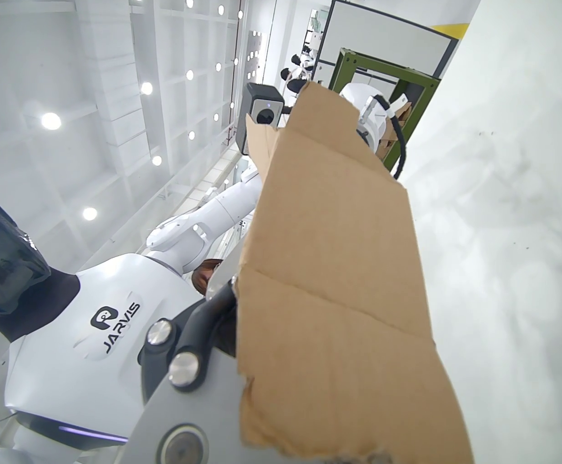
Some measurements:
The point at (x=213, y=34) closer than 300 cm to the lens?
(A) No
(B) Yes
A

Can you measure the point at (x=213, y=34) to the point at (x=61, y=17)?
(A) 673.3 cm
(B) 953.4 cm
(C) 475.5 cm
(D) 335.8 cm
D

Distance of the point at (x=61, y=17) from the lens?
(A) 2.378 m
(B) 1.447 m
A

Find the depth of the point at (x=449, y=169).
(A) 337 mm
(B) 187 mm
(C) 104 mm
A

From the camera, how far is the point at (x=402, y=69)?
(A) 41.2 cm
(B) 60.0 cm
B

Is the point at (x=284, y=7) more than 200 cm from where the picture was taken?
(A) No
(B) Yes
B

